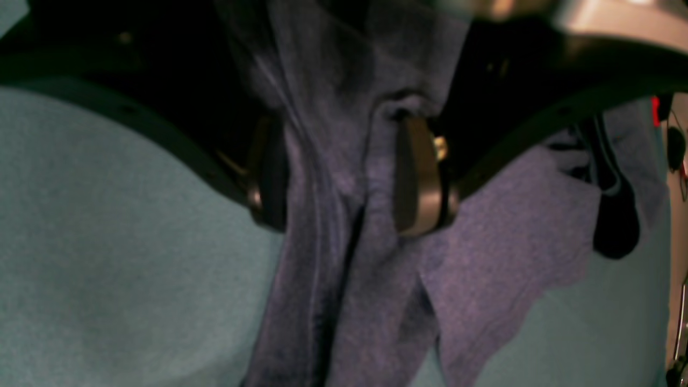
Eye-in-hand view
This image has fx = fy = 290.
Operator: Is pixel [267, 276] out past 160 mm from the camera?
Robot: no
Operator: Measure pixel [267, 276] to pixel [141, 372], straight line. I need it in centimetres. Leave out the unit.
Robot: 4.2
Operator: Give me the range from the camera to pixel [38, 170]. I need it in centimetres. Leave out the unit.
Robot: 7.4
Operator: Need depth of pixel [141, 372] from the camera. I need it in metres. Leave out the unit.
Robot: 0.081
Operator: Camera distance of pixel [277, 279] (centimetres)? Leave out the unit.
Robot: 10.4
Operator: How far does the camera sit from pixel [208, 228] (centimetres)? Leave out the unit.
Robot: 9.6
